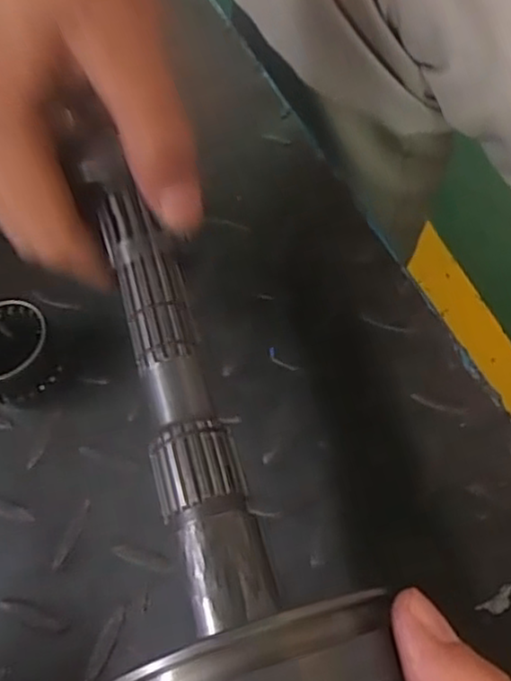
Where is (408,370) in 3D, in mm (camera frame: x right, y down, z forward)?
(59, 11, 264)

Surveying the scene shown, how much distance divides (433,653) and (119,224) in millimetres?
159

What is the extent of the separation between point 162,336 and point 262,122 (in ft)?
0.56

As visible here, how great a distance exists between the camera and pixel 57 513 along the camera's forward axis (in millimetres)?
263

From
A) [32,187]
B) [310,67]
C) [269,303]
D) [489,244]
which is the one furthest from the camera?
[489,244]

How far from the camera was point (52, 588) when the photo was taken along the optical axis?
250 millimetres

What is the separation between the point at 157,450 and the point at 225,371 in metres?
0.08

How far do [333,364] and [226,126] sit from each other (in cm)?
14.5

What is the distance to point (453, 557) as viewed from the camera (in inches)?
8.94

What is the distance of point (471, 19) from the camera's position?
1.082 feet

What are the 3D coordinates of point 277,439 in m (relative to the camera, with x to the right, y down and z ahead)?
(0.009, 0.036, 0.261)

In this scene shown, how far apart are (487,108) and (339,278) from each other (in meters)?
0.14

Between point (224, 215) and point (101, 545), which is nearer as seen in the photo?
point (101, 545)

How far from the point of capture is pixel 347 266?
0.29m

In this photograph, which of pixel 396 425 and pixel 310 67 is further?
pixel 310 67

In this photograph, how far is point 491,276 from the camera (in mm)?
998

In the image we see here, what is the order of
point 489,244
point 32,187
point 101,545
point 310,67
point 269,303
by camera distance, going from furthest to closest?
1. point 489,244
2. point 310,67
3. point 269,303
4. point 101,545
5. point 32,187

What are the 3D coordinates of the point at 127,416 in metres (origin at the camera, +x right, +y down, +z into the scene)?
(-0.047, 0.028, 0.278)

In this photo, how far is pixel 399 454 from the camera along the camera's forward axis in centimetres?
24.9

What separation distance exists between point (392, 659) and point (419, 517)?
85mm

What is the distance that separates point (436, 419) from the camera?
252 millimetres

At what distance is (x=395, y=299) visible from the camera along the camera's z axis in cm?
28.1
